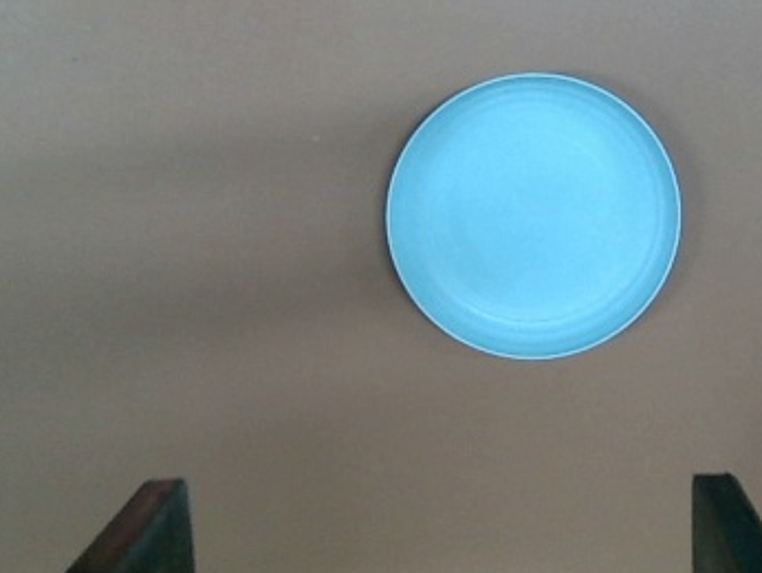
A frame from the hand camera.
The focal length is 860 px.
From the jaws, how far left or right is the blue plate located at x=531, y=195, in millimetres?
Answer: It's 36 mm right.
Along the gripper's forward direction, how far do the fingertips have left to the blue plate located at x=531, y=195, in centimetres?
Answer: 43.3 cm along the approach axis.
